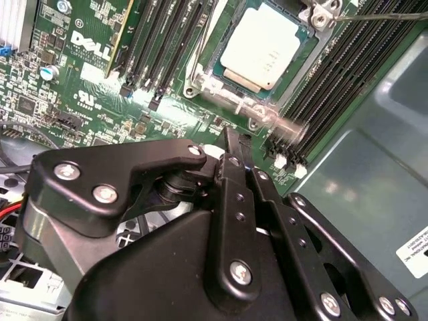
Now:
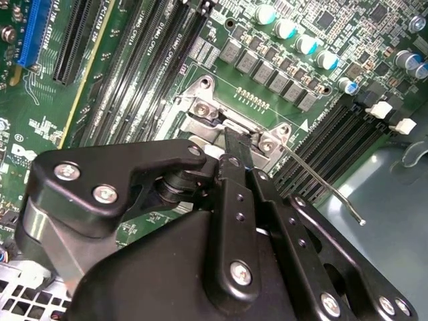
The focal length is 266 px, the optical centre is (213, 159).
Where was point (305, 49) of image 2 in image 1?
out of view
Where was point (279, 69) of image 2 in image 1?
out of view
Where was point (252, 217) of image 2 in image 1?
on the gripper
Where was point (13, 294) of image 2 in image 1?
hidden
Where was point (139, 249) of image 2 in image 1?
on the gripper
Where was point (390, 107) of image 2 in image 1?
out of view
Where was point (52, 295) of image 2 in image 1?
hidden
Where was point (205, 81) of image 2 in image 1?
out of view
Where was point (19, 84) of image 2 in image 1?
out of view
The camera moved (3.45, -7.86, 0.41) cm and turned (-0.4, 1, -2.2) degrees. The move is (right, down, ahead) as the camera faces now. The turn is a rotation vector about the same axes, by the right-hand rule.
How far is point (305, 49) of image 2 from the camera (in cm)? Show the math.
Same point in image 1: out of view, so can't triangulate
Depth by eye ≈ 13.2 cm
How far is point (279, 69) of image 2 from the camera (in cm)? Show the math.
Same point in image 1: out of view, so can't triangulate
Depth by eye ≈ 14.4 cm
